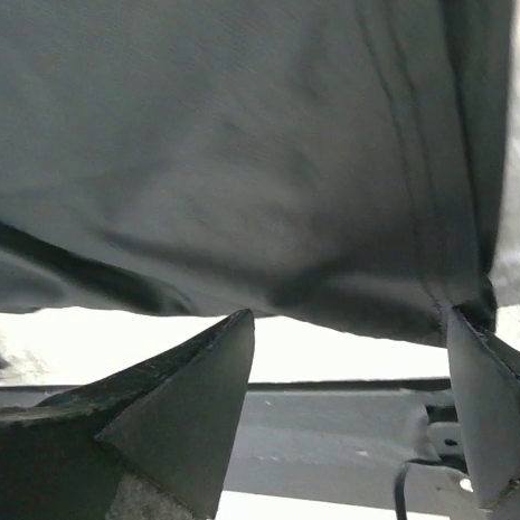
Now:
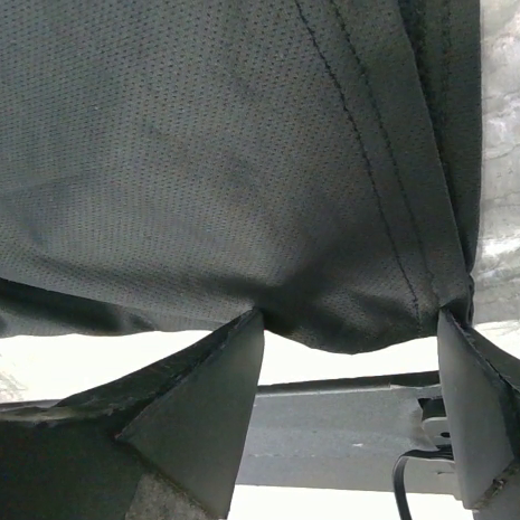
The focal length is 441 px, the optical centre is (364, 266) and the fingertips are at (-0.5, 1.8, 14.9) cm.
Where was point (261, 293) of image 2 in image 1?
[293, 282]
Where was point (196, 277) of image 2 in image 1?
[238, 263]
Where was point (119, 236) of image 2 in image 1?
[180, 219]
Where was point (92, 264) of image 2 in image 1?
[149, 243]
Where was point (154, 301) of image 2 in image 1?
[198, 282]
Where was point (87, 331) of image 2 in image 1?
[131, 308]
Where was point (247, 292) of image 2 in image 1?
[281, 280]
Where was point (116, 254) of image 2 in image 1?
[173, 236]
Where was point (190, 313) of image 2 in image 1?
[227, 297]
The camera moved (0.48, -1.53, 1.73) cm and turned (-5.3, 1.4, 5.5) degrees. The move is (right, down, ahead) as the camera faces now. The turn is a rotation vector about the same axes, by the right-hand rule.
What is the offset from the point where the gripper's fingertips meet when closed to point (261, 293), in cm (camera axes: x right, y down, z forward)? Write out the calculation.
Match in image 1: (293, 282)
Lens distortion: small
With the camera's turn undone = (293, 282) rotated by (5.3, -1.4, -5.5) degrees = (282, 249)
Disparity in y = 249 - 293 = -44 px
Pixels from centre = 249 - 266 = -17 px
Depth = (focal length · move down - pixels from centre · move ahead) / disparity = (441 · (-1.53) - (-17) · 1.73) / (-44) = (-674.73 - (-29.41)) / (-44) = -645.32 / (-44) = 14.7 cm
Right of the camera = (x - centre x) · depth / focal length = (261 - 364) · 14.7 / 441 = -3.4 cm
Down from the camera = (y - centre y) · depth / focal length = (293 - 266) · 14.7 / 441 = 0.9 cm
From the fingertips = (right, down, depth) - fingertips = (-3.4, 0.9, 14.7) - (-0.5, 1.8, 14.9) = (-2.9, -0.9, -0.2) cm
If I closed now, would that point be between the fingertips? maybe
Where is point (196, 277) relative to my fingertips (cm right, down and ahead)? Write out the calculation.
Match in image 1: (238, 263)
Lens distortion: small
With the camera's turn undone = (238, 263) rotated by (5.3, -1.4, -5.5) degrees = (224, 235)
Disparity in y = 235 - 277 = -42 px
Pixels from centre = 235 - 266 = -31 px
Depth = (focal length · move down - pixels from centre · move ahead) / disparity = (441 · (-1.53) - (-31) · 1.73) / (-42) = (-674.73 - (-53.63)) / (-42) = -621.1 / (-42) = 14.8 cm
Right of the camera = (x - centre x) · depth / focal length = (196 - 364) · 14.8 / 441 = -5.6 cm
Down from the camera = (y - centre y) · depth / focal length = (277 - 266) · 14.8 / 441 = 0.4 cm
From the fingertips = (right, down, depth) - fingertips = (-5.6, 0.4, 14.8) - (-0.5, 1.8, 14.9) = (-5.1, -1.4, -0.1) cm
If I closed now, would that point be between the fingertips? no
